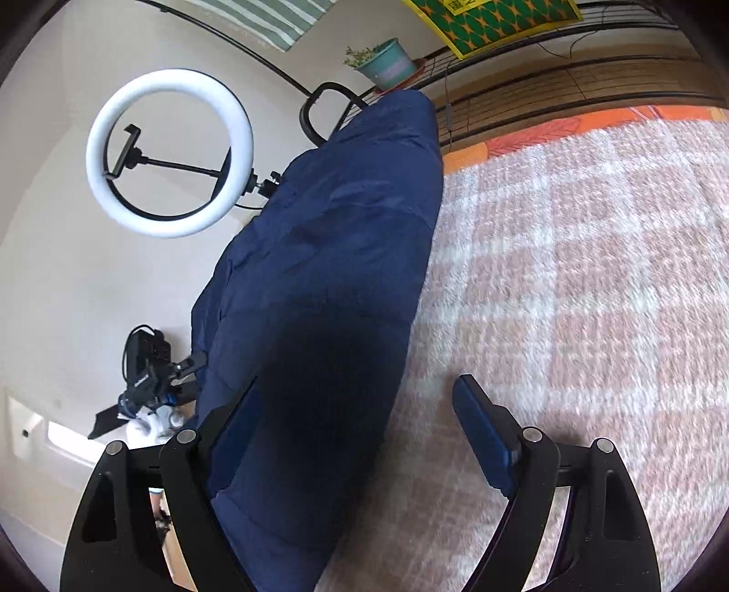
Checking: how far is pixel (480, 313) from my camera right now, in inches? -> 4.6 in
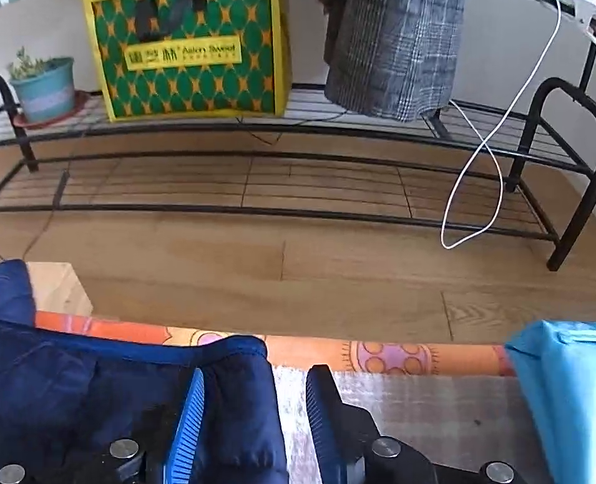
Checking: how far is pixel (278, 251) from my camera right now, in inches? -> 29.2 in
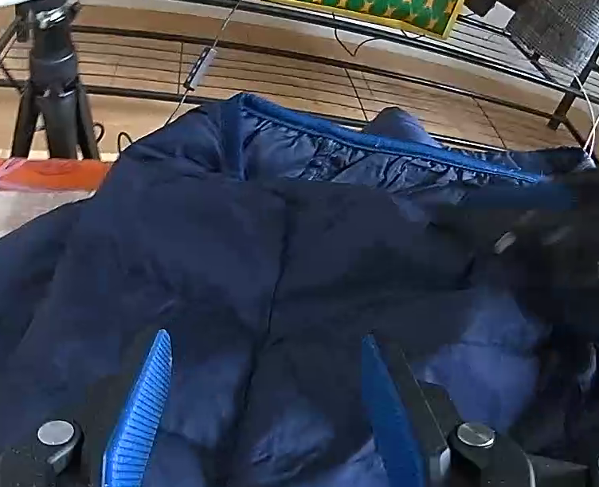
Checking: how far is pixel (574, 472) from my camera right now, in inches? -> 2.9 in
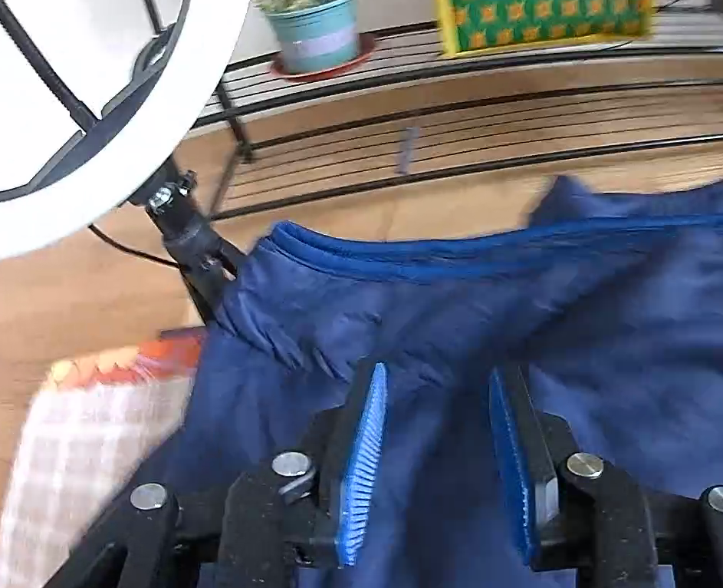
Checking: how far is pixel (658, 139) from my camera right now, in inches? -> 29.2 in
